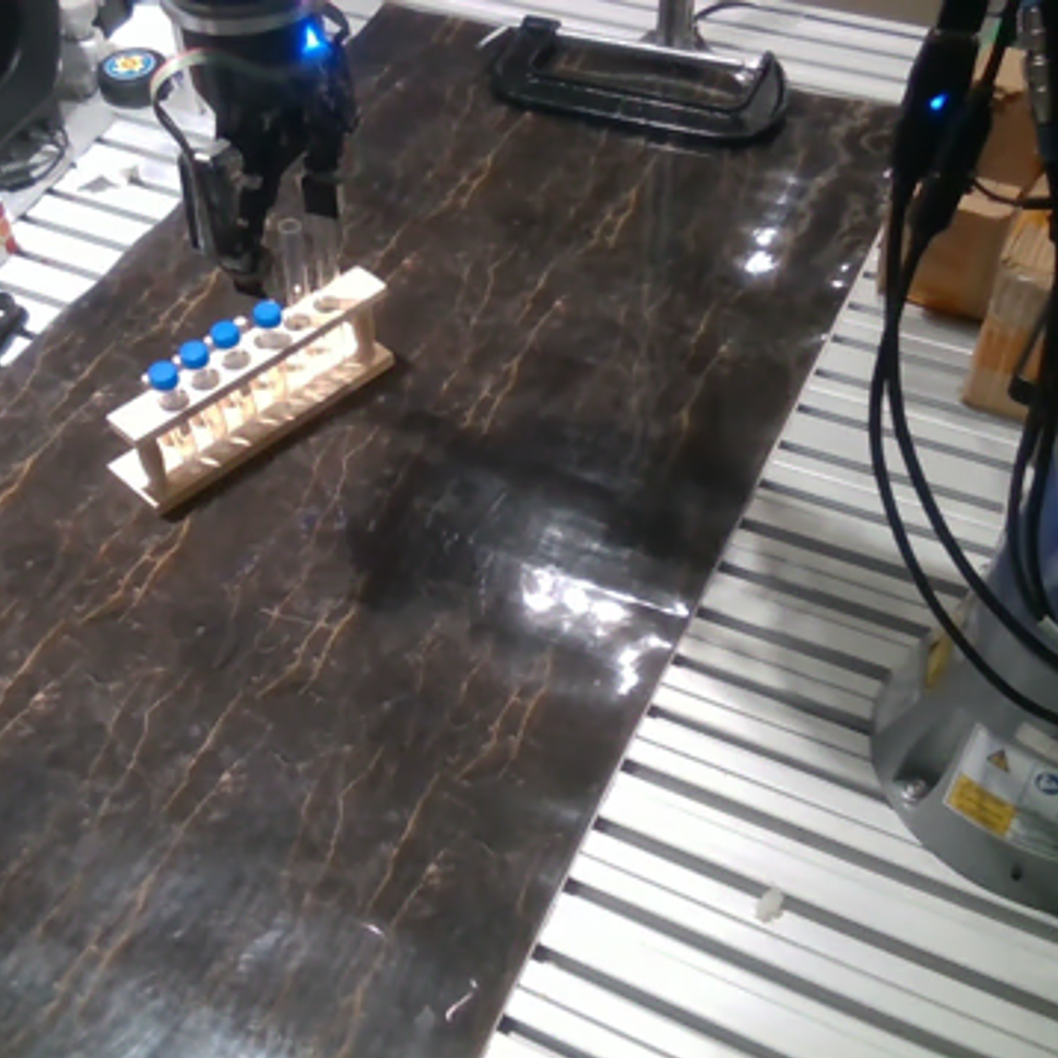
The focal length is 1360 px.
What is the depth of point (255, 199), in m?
0.76
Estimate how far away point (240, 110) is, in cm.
72.5
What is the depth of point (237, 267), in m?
0.78
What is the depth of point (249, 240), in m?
0.77
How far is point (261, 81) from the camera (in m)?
0.71
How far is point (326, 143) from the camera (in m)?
0.80
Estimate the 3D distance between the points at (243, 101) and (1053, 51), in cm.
40.4
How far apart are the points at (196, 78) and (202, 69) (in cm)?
1.2
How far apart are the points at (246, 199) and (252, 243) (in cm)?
2.5
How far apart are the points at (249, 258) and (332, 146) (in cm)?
9.4
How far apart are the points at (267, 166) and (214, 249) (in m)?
0.06
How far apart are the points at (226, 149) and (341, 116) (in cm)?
11.3
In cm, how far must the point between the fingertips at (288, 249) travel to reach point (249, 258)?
5.7
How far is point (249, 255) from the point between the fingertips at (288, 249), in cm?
5.8
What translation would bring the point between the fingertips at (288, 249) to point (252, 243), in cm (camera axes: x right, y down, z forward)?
-1.2, 1.0, -6.3
